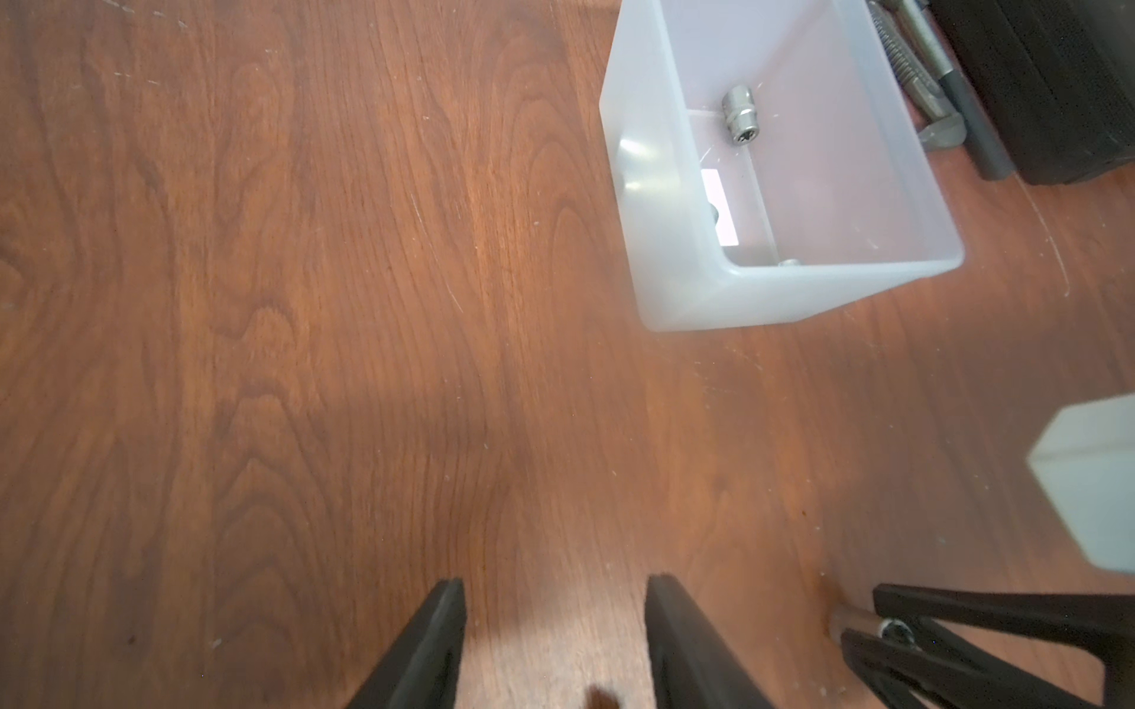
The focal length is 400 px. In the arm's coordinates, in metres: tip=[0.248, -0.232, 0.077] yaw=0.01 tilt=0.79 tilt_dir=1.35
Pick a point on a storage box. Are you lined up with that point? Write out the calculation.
Storage box: pixel (688, 281)
Where the gripper would land if it went straight down: (521, 549)
Gap right in the image ≈ 0.051 m
Gap up in the image ≈ 0.088 m
Image right, in the arm's axes = (cos(yaw), sin(yaw)) = (cos(0.01), sin(0.01)) = (1.000, 0.010)
Image up, in the arm's axes = (-sin(yaw), cos(yaw)) = (-0.010, 1.000)
Move = gap right × image right + gap up × image up = 0.051 × (1.000, 0.010) + 0.088 × (-0.010, 1.000) = (0.050, 0.089) m
Goal = tip + move = (0.248, -0.232) + (0.050, 0.089) = (0.298, -0.143) m
Distance to move = √(0.050² + 0.089²) = 0.102 m
Lined up (within 0.02 m)? 0.102 ≥ 0.02, so no
